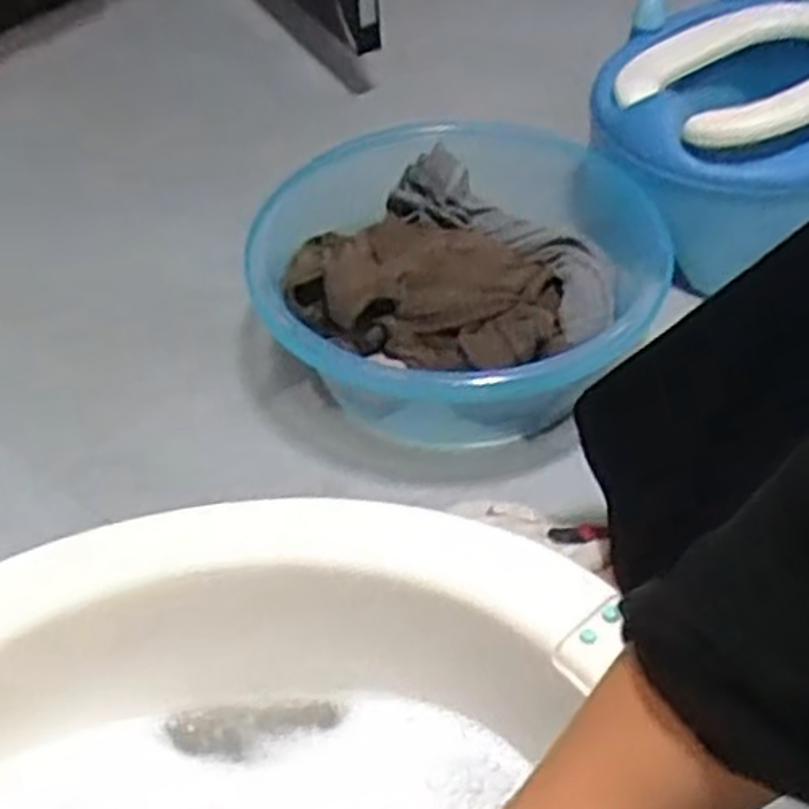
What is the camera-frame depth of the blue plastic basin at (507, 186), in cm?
96.4
